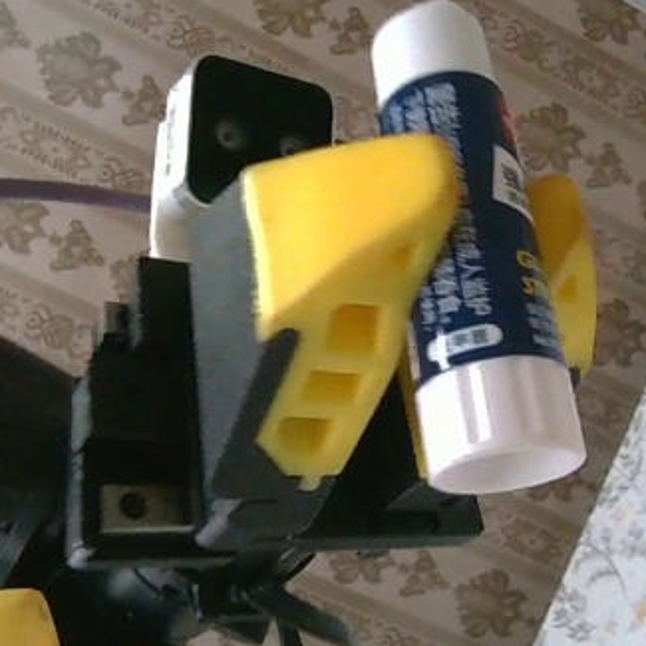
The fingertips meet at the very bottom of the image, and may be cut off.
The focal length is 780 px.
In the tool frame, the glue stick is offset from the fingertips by 0in to the right, 1in up and 2in forward.
